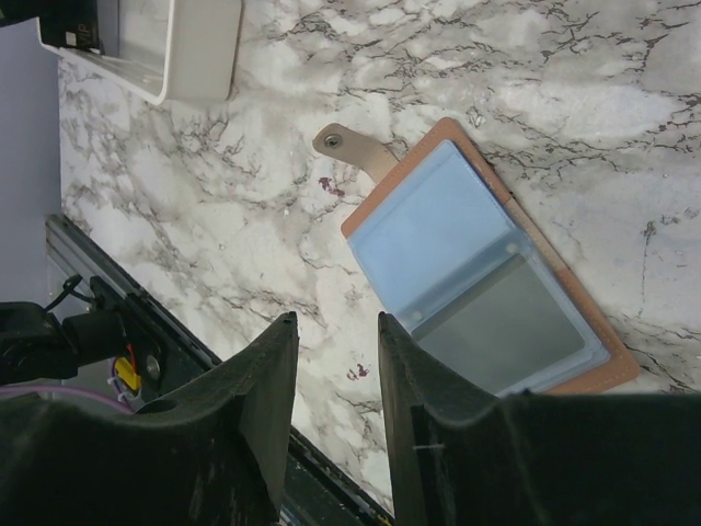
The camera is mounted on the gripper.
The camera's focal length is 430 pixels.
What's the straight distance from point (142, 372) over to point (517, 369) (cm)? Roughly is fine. 48cm
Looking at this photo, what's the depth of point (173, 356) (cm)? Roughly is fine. I'd estimate 49cm.
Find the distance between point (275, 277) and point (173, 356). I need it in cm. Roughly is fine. Roughly 22cm in a straight line.
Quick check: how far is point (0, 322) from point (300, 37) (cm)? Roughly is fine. Around 42cm.
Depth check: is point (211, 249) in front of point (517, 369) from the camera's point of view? no
